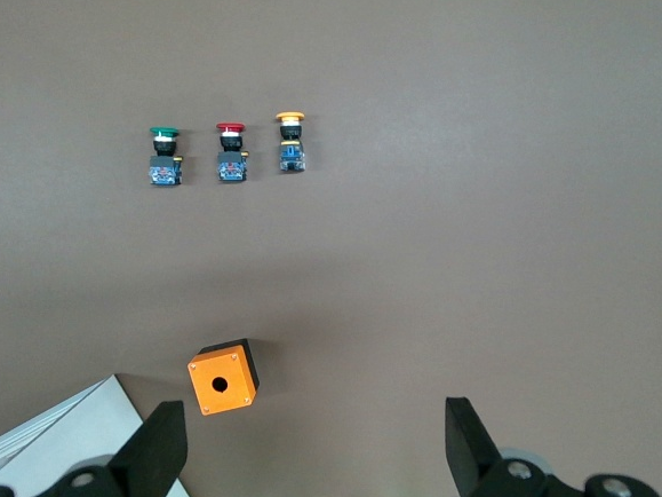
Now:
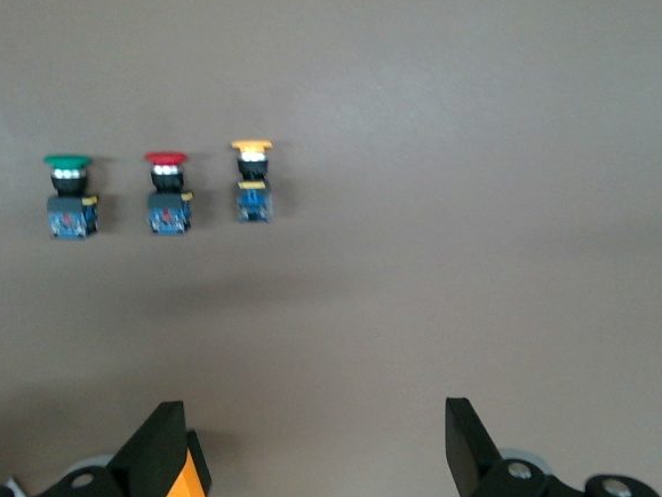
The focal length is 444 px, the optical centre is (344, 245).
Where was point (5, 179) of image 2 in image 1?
[121, 147]
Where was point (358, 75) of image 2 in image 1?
[364, 65]
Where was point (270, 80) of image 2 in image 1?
[302, 72]
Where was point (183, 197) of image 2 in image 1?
[242, 154]
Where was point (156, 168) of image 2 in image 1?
[223, 134]
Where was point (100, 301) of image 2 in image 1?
[181, 235]
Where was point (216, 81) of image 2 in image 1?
[265, 74]
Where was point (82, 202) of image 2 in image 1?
[173, 158]
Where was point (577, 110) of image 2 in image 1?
[530, 84]
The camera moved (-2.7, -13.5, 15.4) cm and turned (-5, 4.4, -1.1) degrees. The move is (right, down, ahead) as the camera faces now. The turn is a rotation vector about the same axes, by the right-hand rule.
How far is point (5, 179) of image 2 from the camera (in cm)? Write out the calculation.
In image 1: (121, 147)
Lens distortion: small
With the camera's turn undone = (121, 147) rotated by (5, -4.4, 1.1) degrees = (73, 95)
Disparity in y = 95 − 179 = -84 px
Pixels from centre = 95 − 245 = -150 px
Depth = (focal length × move down − pixels from centre × move ahead) ÷ disparity = (444 × (-13.5) − (-150) × 15.4) ÷ (-84) = (-5994 − (-2310)) ÷ (-84) = -3684 ÷ (-84) = 43.9 cm
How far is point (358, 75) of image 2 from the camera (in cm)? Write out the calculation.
In image 1: (364, 65)
Lens distortion: small
With the camera's turn undone = (364, 65) rotated by (5, -4.4, 1.1) degrees = (334, 18)
Disparity in y = 18 − 75 = -57 px
Pixels from centre = 18 − 245 = -227 px
Depth = (focal length × move down − pixels from centre × move ahead) ÷ disparity = (444 × (-13.5) − (-227) × 15.4) ÷ (-57) = (-5994 − (-3495.8)) ÷ (-57) = -2498.2 ÷ (-57) = 43.8 cm
